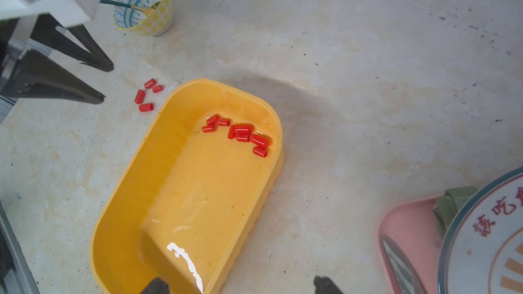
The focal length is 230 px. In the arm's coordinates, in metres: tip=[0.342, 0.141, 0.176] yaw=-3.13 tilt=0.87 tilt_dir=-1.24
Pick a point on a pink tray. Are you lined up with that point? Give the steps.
Pink tray: pixel (407, 224)
Where the gripper would land if lowered straight down: (299, 257)
Gap right in the image ≈ 0.101 m
Gap up in the image ≈ 0.029 m
Image right, in the arm's axes = (cos(yaw), sin(yaw)) = (cos(-3.13), sin(-3.13)) = (-1.000, -0.012)
Image up, in the arm's axes = (-sin(yaw), cos(yaw)) = (0.012, -1.000)
Move = gap right * image right + gap up * image up = 0.101 * (-1.000, -0.012) + 0.029 * (0.012, -1.000) = (-0.101, -0.030) m
New position = tip + move = (0.342, 0.141) + (-0.101, -0.030) = (0.241, 0.111) m
Length of the move = sqrt((-0.101)^2 + (-0.030)^2) = 0.105 m
Lined up (within 0.02 m)? 0.105 >= 0.02, so no
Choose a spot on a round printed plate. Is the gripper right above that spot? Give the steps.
Round printed plate: pixel (507, 255)
Where the gripper would land if lowered straight down: (299, 257)
Gap right in the image ≈ 0.158 m
Gap up in the image ≈ 0.006 m
Image right, in the arm's axes = (cos(yaw), sin(yaw)) = (cos(-3.13), sin(-3.13)) = (-1.000, -0.012)
Image up, in the arm's axes = (-sin(yaw), cos(yaw)) = (0.012, -1.000)
Move = gap right * image right + gap up * image up = 0.158 * (-1.000, -0.012) + 0.006 * (0.012, -1.000) = (-0.158, -0.008) m
New position = tip + move = (0.342, 0.141) + (-0.158, -0.008) = (0.184, 0.133) m
Length of the move = sqrt((-0.158)^2 + (-0.008)^2) = 0.158 m
Lined up (within 0.02 m)? 0.158 >= 0.02, so no
